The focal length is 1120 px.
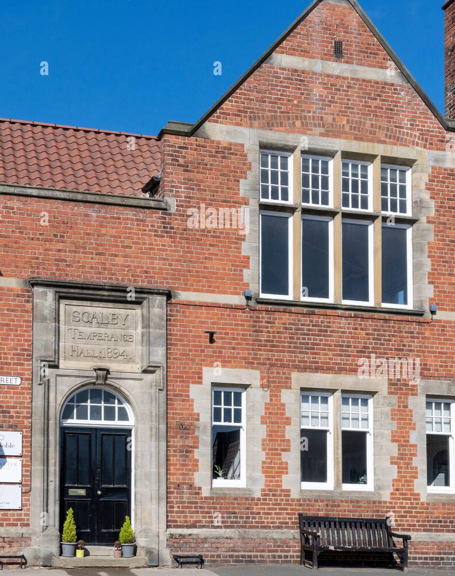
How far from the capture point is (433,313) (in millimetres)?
22335

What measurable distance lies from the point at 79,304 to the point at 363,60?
25.5 feet

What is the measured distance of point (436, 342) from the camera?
878 inches

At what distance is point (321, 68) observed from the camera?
2221 centimetres

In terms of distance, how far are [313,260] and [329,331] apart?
4.71 ft

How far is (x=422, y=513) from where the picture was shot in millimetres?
21677

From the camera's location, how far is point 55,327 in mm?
19547

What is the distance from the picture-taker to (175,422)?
20.1m

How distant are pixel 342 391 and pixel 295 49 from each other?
677 cm

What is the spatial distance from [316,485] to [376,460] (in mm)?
1267

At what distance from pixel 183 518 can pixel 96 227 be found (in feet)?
17.7

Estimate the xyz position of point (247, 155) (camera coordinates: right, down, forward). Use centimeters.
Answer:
(39, -255, 2145)

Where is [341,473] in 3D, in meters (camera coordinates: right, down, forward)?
(2.14, 3.48, 21.23)

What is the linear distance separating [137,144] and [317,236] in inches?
162

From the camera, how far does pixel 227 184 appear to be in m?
21.2

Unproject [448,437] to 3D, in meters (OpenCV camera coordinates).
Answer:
(4.38, 2.95, 22.37)

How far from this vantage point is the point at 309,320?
2143 centimetres

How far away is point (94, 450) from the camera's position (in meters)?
19.8
